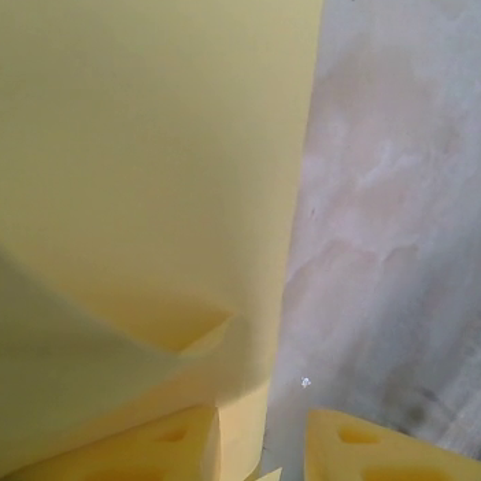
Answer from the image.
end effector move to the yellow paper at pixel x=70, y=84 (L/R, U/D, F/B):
20 mm left, then 62 mm up, then 12 mm back
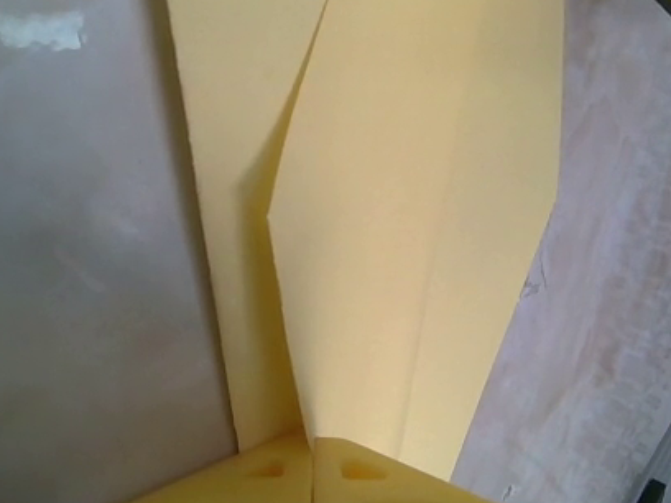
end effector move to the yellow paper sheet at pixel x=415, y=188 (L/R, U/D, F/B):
16 mm right, then 33 mm up, then 26 mm forward
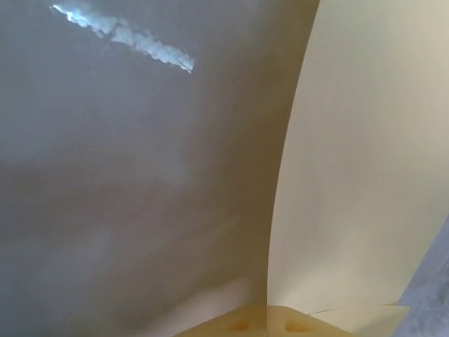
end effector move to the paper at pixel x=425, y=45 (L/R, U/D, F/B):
42 mm right, then 55 mm up, then 46 mm forward
